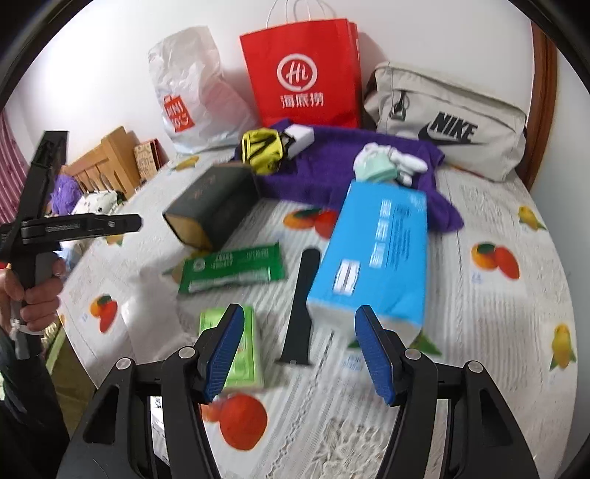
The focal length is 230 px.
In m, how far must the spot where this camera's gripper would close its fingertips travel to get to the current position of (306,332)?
0.077

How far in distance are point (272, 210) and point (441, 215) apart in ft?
0.739

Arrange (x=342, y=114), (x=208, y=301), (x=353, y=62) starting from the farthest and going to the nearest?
(x=342, y=114), (x=353, y=62), (x=208, y=301)

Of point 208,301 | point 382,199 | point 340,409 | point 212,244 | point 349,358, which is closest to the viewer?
point 340,409

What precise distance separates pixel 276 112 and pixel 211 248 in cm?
36.2

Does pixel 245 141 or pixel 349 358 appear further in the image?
pixel 245 141

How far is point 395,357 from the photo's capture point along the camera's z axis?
0.073m

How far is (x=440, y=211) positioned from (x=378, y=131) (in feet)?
0.827

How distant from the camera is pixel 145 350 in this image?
0.642ft

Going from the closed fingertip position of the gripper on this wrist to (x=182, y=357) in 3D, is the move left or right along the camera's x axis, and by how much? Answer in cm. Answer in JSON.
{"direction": "left", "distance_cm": 4.5}

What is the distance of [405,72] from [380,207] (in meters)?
0.326

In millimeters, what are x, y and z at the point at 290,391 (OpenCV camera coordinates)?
(-8, 118, 164)

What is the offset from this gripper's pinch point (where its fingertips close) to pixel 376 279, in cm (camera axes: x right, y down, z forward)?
(5.4, -1.5, 2.8)

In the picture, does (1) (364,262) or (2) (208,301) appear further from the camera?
(2) (208,301)

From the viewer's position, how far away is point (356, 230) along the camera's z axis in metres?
0.192

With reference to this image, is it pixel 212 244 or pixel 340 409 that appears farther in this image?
pixel 212 244

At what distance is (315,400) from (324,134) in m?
0.445

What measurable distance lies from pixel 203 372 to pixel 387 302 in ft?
0.408

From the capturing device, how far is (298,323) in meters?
0.203

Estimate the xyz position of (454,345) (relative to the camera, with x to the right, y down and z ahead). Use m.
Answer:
(0.143, 0.088, 0.162)

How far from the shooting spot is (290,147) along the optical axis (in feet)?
1.219

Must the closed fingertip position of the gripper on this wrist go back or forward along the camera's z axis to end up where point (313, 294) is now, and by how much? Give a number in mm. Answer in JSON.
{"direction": "forward", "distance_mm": 33}

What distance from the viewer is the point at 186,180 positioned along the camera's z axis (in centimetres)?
42.6

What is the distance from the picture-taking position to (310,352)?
0.184 metres

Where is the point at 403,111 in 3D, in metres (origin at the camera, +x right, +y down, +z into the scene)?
(0.191, -0.258, 0.332)

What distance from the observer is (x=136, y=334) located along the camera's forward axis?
0.209 meters

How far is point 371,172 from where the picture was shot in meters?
0.294
